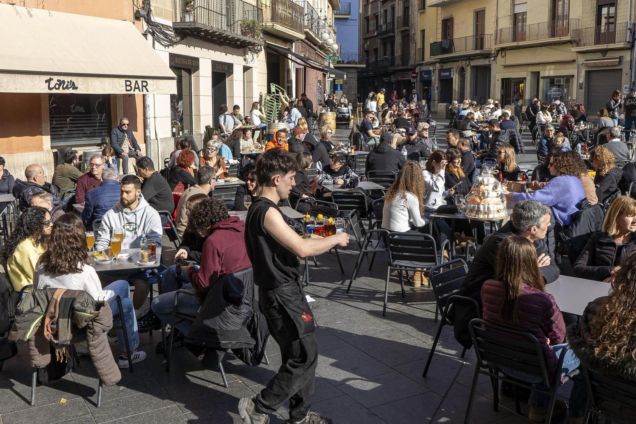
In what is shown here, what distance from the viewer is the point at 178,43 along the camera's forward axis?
56.1 ft

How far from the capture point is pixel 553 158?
7.20 m

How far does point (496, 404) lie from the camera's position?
4.31 meters

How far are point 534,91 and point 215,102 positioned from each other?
66.4 ft

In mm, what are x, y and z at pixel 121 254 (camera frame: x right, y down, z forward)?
(-1708, 367, 5711)

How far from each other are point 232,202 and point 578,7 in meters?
28.2

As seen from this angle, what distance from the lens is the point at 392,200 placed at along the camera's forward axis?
6803mm

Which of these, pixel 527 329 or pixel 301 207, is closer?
pixel 527 329

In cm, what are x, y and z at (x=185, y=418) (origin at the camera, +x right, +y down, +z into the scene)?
(-86, 133, 426)

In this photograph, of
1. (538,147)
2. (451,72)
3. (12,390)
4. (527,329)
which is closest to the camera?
(527,329)

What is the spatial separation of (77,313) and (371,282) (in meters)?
3.76

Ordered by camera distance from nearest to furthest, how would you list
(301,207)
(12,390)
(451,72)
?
1. (12,390)
2. (301,207)
3. (451,72)

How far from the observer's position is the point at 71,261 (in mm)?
4425

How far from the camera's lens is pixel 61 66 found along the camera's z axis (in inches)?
485

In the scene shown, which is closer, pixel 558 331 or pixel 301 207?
pixel 558 331

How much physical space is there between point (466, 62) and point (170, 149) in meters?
28.8

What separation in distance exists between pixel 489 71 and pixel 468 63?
1.54m

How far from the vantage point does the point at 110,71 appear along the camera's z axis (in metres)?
13.3

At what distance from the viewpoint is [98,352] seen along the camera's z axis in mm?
4336

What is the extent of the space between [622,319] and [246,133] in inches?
472

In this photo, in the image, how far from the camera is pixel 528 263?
383 cm

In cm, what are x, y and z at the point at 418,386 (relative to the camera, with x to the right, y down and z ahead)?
(71, 124, 470)

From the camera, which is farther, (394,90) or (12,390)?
(394,90)
